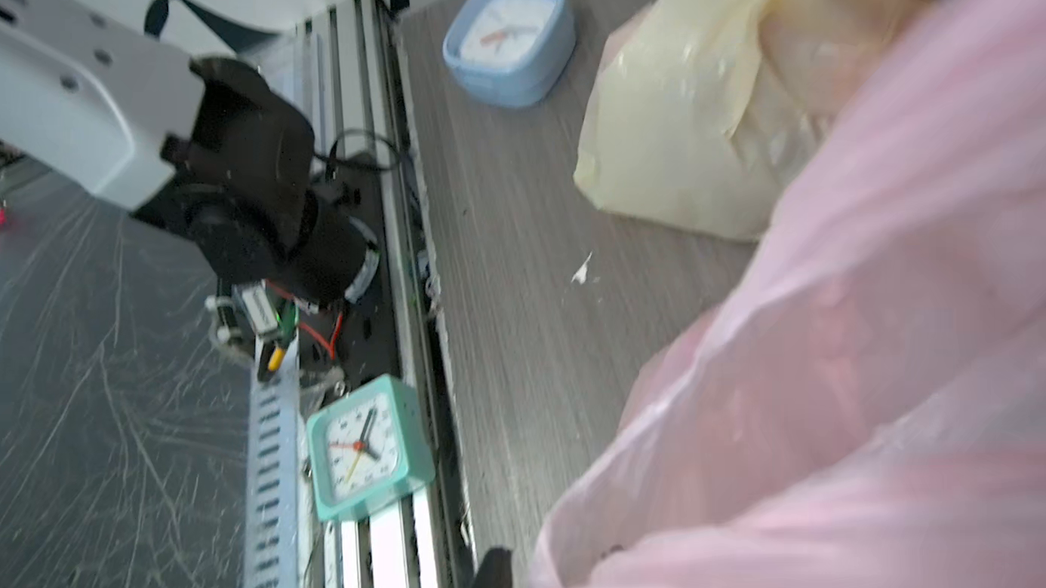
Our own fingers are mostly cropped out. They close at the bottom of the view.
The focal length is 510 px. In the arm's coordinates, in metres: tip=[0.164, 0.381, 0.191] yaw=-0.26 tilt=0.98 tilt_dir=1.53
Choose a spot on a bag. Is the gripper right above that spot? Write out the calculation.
Bag: pixel (734, 68)
Going straight down, the gripper lands at: (684, 569)
Gap right in the image ≈ 0.051 m
Gap up in the image ≈ 0.178 m
Image right, in the arm's axes = (cos(yaw), sin(yaw)) = (cos(-0.26), sin(-0.26)) = (0.966, -0.257)
Image up, in the arm's axes = (-sin(yaw), cos(yaw)) = (0.257, 0.966)
Move = gap right × image right + gap up × image up = 0.051 × (0.966, -0.257) + 0.178 × (0.257, 0.966) = (0.095, 0.159) m
Target = tip + move = (0.164, 0.381) + (0.095, 0.159) = (0.259, 0.540) m
Length of the move = √(0.095² + 0.159²) = 0.185 m
Lined up (within 0.02 m)? 0.185 ≥ 0.02, so no
